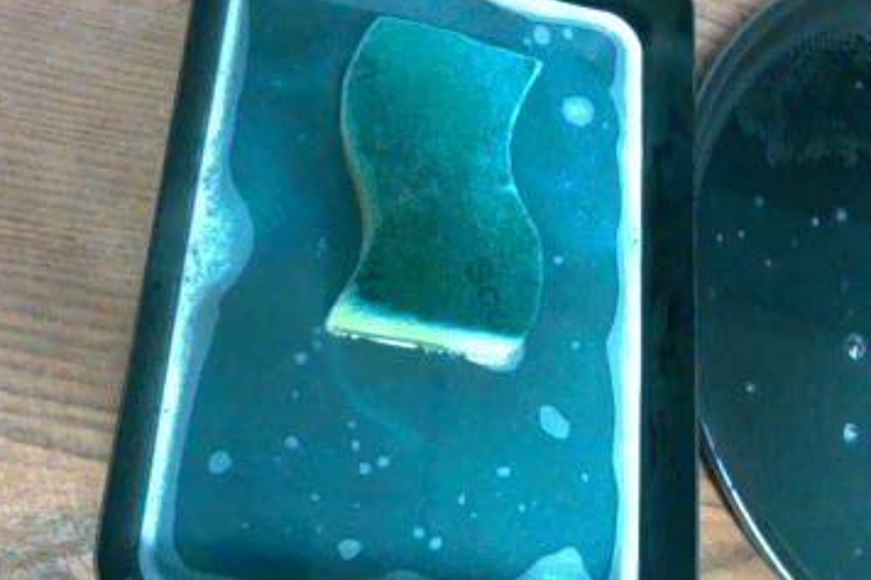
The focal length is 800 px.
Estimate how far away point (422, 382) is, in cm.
28.7
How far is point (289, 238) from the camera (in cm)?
28.6
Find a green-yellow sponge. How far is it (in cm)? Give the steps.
Pixel: (434, 187)
Endpoints: (354, 188), (523, 199)
Apparent size = sqrt((523 - 354)**2 + (199 - 188)**2) = 169 px
Actual size ~ 6.1 cm
Depth = focal length * actual size / apparent size = 800 * 6.1 / 169 = 28.9 cm
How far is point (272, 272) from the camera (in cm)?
28.2
